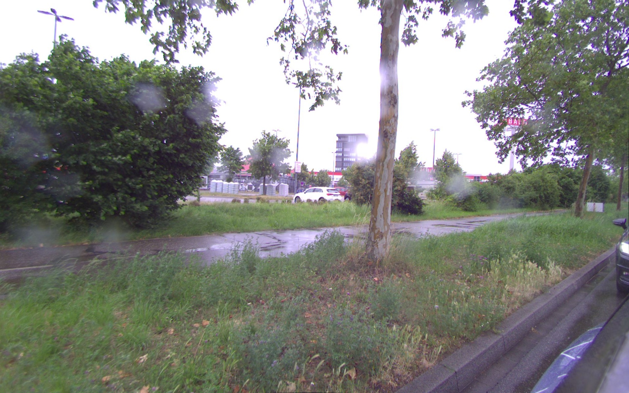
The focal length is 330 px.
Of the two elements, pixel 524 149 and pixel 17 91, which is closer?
pixel 17 91

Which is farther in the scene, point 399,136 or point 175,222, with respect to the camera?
point 175,222

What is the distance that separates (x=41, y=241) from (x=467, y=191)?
23.6 metres

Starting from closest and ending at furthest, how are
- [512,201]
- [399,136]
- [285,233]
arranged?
[399,136] < [285,233] < [512,201]

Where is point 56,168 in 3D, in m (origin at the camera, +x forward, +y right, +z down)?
(8.42, -6.56, -0.59)

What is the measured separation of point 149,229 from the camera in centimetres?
884

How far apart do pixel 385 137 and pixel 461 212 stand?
17932 mm

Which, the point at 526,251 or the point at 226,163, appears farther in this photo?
the point at 226,163

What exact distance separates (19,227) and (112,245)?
8.04 feet

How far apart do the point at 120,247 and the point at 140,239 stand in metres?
0.92

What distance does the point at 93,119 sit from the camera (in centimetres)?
792

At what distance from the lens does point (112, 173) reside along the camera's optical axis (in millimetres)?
8208

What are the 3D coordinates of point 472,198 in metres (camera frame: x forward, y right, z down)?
(23.33, 11.62, 0.42)

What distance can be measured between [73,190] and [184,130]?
2.94m

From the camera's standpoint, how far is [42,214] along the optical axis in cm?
914

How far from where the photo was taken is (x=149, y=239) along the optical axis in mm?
8298

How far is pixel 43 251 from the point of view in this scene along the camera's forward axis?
650cm

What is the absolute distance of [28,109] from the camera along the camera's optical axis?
8344 mm

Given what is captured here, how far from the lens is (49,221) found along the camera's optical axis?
8.45m

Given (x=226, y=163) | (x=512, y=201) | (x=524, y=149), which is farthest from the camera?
(x=226, y=163)

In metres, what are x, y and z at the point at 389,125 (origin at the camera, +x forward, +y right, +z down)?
(4.96, 1.20, -0.98)

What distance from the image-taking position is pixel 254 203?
16.4 m

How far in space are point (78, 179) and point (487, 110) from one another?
15.4 metres
